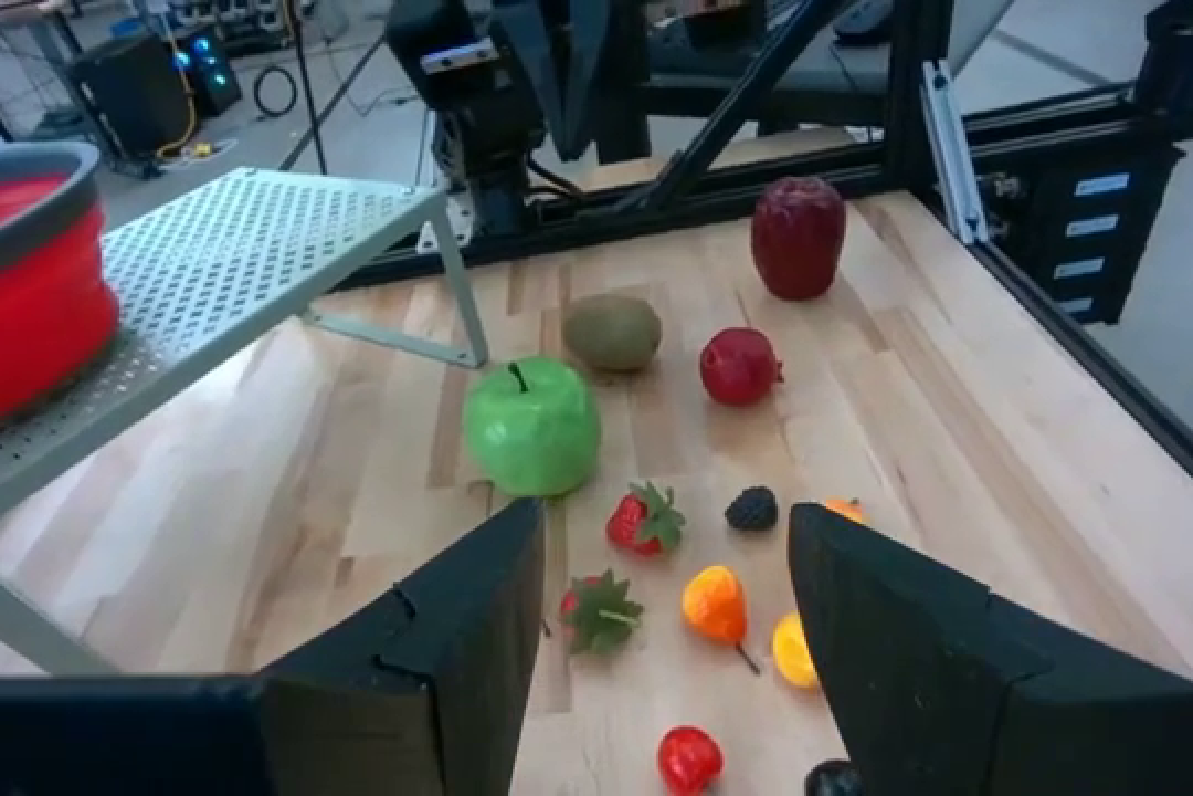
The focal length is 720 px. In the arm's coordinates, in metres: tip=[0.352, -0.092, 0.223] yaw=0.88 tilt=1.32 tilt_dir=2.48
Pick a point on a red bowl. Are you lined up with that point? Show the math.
Red bowl: pixel (5, 310)
Where the gripper would land if lowered straight down: below the picture
Error right in the picture ≈ -0.252 m
Error up in the picture ≈ 0.171 m
Picture right, in the arm's axes = (cos(yaw), sin(yaw)) = (cos(0.88), sin(0.88)) = (0.637, 0.771)
Picture up, in the arm's axes = (-sin(yaw), cos(yaw)) = (-0.771, 0.637)
Move = error right × picture right + error up × picture up = -0.252 × (0.637, 0.771) + 0.171 × (-0.771, 0.637) = (-0.292, -0.085) m
Goal = tip + move = (0.352, -0.092) + (-0.292, -0.085) = (0.060, -0.177) m
Distance to move = √((-0.292)² + (-0.085)²) = 0.304 m
Lined up (within 0.02 m)? 0.304 ≥ 0.02, so no
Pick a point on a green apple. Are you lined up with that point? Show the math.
Green apple: pixel (531, 405)
Where the gripper would land if lowered straight down: below the picture
Error right in the picture ≈ -0.067 m
Error up in the picture ≈ 0.234 m
Picture right, in the arm's axes = (cos(yaw), sin(yaw)) = (cos(0.88), sin(0.88)) = (0.637, 0.771)
Picture up, in the arm's axes = (-sin(yaw), cos(yaw)) = (-0.771, 0.637)
Move = error right × picture right + error up × picture up = -0.067 × (0.637, 0.771) + 0.234 × (-0.771, 0.637) = (-0.223, 0.097) m
Goal = tip + move = (0.352, -0.092) + (-0.223, 0.097) = (0.129, 0.005) m
Distance to move = √((-0.223)² + 0.097²) = 0.243 m
Lined up (within 0.02 m)? 0.243 ≥ 0.02, so no
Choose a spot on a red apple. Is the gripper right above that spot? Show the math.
Red apple: pixel (800, 213)
Where the gripper would land if lowered straight down: below the picture
Error right in the picture ≈ 0.110 m
Error up in the picture ≈ 0.394 m
Picture right, in the arm's axes = (cos(yaw), sin(yaw)) = (cos(0.88), sin(0.88)) = (0.637, 0.771)
Picture up, in the arm's axes = (-sin(yaw), cos(yaw)) = (-0.771, 0.637)
Move = error right × picture right + error up × picture up = 0.110 × (0.637, 0.771) + 0.394 × (-0.771, 0.637) = (-0.234, 0.336) m
Goal = tip + move = (0.352, -0.092) + (-0.234, 0.336) = (0.118, 0.244) m
Distance to move = √((-0.234)² + 0.336²) = 0.409 m
Lined up (within 0.02 m)? 0.409 ≥ 0.02, so no
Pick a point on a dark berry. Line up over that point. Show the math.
Dark berry: pixel (752, 516)
Where the gripper would land if lowered straight down: below the picture
Error right in the picture ≈ 0.042 m
Error up in the picture ≈ 0.189 m
Picture right, in the arm's axes = (cos(yaw), sin(yaw)) = (cos(0.88), sin(0.88)) = (0.637, 0.771)
Picture up, in the arm's axes = (-sin(yaw), cos(yaw)) = (-0.771, 0.637)
Move = error right × picture right + error up × picture up = 0.042 × (0.637, 0.771) + 0.189 × (-0.771, 0.637) = (-0.119, 0.153) m
Goal = tip + move = (0.352, -0.092) + (-0.119, 0.153) = (0.233, 0.061) m
Distance to move = √((-0.119)² + 0.153²) = 0.194 m
Already lined up (within 0.02 m)? 0.194 ≥ 0.02, so no
